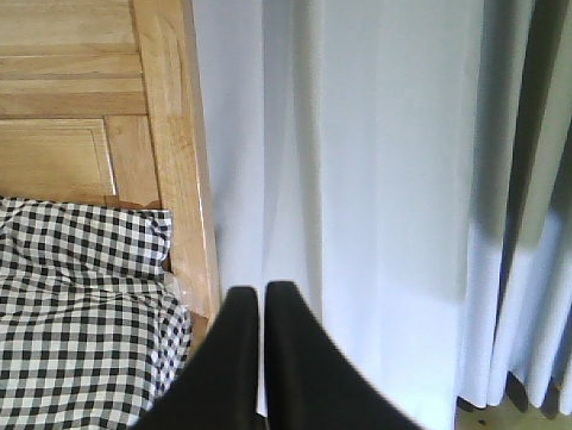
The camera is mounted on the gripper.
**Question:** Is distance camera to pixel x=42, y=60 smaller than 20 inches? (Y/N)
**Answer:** N

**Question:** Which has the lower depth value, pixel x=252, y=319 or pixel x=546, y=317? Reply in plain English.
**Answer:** Between pixel x=252, y=319 and pixel x=546, y=317, the one closer to the camera is pixel x=252, y=319.

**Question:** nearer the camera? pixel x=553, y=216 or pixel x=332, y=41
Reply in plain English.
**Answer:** Of pixel x=553, y=216 and pixel x=332, y=41, the lower depth value goes to pixel x=332, y=41.

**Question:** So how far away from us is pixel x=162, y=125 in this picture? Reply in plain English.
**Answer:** The estimated depth of pixel x=162, y=125 from the camera is 31.1 inches.

